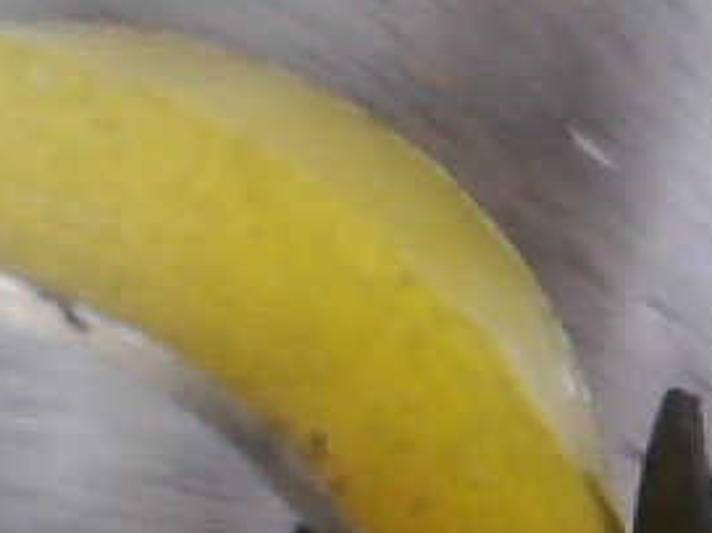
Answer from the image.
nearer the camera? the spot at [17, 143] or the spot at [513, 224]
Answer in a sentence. The spot at [17, 143] is in front.
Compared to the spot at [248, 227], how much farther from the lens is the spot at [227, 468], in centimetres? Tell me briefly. About 10.7 centimetres.
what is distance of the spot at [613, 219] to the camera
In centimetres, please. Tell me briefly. 17.8 centimetres, roughly.
